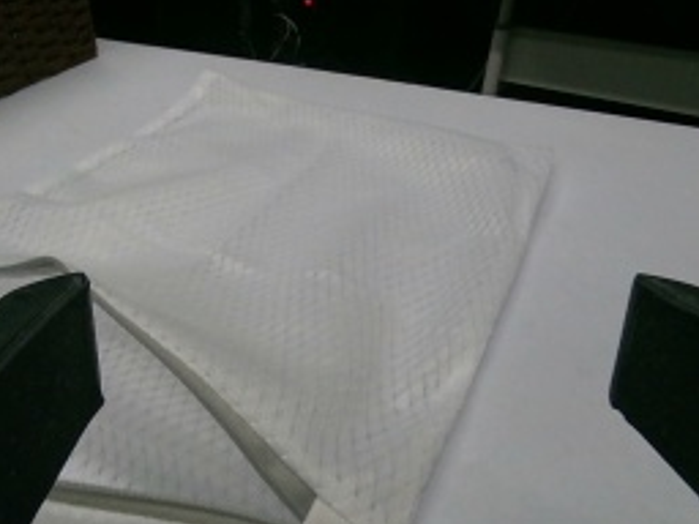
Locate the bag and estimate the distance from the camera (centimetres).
[298, 249], 30.3 centimetres
